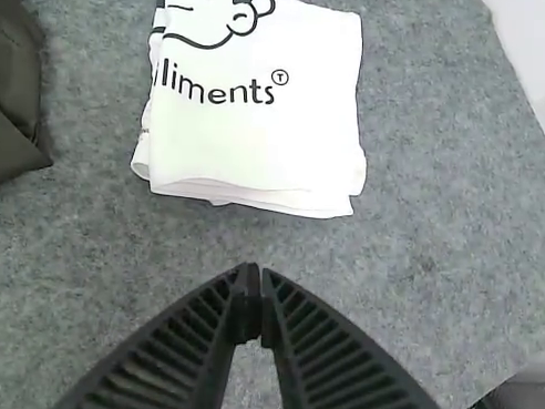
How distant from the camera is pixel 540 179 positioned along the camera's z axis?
1.467 ft

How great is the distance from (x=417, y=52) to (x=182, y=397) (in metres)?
0.408

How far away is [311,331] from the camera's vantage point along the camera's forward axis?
0.355ft

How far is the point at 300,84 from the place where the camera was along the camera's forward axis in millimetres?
346

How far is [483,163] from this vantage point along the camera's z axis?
0.426 m

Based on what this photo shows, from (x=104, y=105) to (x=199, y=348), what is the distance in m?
0.246

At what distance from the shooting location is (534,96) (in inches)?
18.45

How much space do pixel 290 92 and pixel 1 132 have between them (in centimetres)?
17.4

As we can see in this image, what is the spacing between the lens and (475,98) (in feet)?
1.458

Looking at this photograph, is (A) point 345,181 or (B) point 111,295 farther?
(A) point 345,181

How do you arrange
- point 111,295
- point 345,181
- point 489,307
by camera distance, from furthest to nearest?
point 489,307 → point 345,181 → point 111,295

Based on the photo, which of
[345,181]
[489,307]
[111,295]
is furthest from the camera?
[489,307]

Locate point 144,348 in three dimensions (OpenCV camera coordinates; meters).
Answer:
(-0.025, 0.029, 0.102)

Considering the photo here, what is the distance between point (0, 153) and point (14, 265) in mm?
60

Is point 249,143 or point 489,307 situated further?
point 489,307

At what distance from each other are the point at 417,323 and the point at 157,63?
250mm

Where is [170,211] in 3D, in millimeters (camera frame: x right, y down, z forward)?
(-63, 4, 313)

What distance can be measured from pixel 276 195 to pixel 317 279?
0.069 meters

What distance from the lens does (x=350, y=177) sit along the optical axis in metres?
0.331

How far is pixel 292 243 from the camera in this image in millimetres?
338

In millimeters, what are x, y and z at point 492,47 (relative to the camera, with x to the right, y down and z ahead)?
(212, -152, 472)

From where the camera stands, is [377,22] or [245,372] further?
[377,22]

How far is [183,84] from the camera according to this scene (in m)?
0.313
